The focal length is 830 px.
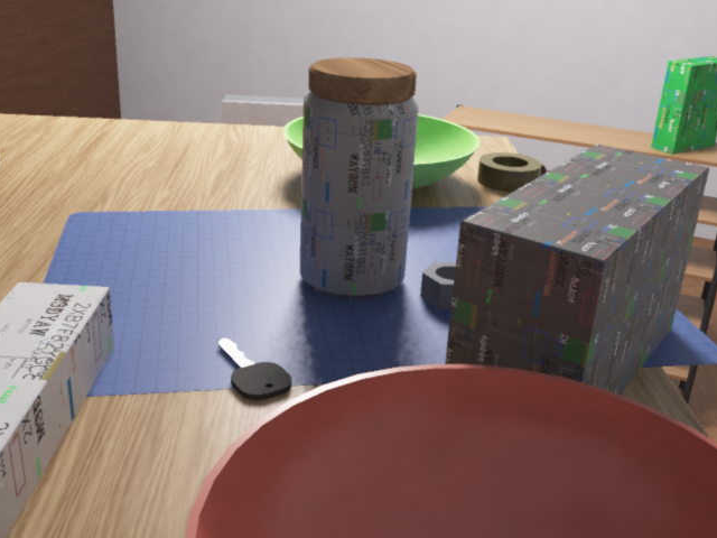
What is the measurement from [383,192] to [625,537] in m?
0.24

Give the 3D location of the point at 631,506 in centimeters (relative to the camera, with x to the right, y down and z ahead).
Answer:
(10.4, 9.0, 31.4)

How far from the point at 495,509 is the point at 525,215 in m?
0.13

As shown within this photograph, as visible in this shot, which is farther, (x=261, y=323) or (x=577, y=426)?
(x=261, y=323)

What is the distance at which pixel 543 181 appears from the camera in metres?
0.42

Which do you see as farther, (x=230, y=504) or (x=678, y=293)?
(x=678, y=293)

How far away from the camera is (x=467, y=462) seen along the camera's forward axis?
336mm

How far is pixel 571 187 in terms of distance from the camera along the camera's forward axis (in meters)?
0.41

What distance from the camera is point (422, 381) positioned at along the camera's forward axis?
1.104 ft

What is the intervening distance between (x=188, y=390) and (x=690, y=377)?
5.897ft

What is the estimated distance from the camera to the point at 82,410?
39.3 centimetres

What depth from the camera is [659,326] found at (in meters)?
0.46

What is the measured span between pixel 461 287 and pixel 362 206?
125 mm

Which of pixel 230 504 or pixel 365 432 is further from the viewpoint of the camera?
pixel 365 432

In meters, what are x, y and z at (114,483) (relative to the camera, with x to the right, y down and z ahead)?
(-0.102, 0.090, 0.347)

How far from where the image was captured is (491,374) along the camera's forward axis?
33.8 centimetres

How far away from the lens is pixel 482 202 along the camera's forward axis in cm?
68.8
